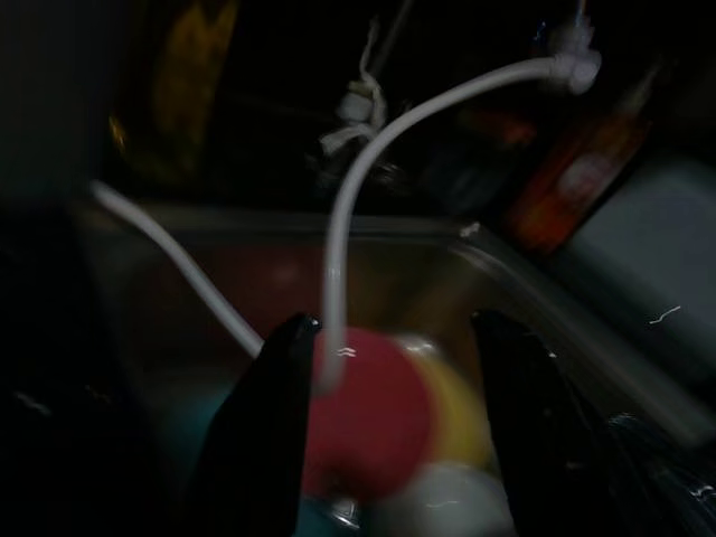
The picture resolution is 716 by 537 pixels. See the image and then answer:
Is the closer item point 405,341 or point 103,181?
point 103,181

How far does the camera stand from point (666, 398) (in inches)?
20.54

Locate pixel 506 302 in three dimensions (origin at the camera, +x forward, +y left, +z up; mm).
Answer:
(634, -203, -50)

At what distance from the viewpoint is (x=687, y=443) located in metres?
0.489

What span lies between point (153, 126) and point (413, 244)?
1.111 ft

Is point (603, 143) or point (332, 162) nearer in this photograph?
point (332, 162)

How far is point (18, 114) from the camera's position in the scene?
241mm

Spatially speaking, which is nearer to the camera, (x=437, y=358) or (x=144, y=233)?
(x=144, y=233)

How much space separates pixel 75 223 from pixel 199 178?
5.06 inches

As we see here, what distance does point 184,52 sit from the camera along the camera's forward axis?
322mm

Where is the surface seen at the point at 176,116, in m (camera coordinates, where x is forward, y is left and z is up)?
(0.353, 0.143, 0.116)

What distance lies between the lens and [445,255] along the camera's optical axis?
24.95 inches

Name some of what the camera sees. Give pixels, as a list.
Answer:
- pink plate (369, 421)

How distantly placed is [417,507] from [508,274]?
1.079 feet

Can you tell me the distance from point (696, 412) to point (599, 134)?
0.357m

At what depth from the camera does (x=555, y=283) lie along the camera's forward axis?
62.2 cm

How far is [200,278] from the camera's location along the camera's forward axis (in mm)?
373

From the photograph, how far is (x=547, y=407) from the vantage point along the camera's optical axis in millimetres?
74
